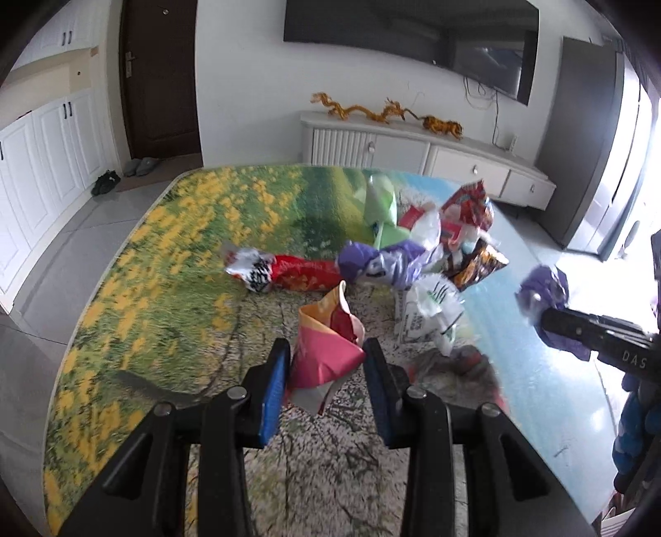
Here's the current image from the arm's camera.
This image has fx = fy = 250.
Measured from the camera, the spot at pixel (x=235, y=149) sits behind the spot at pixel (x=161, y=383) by 1.121m.
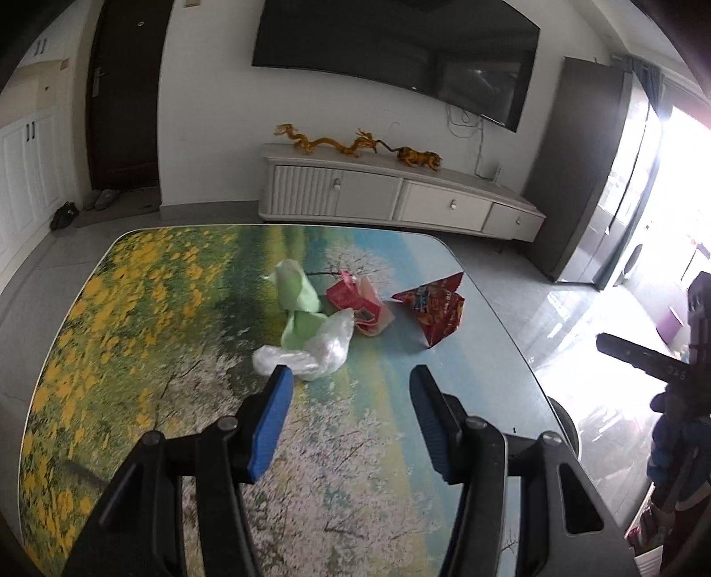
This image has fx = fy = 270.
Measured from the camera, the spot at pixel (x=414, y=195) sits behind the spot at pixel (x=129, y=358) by 1.047m.
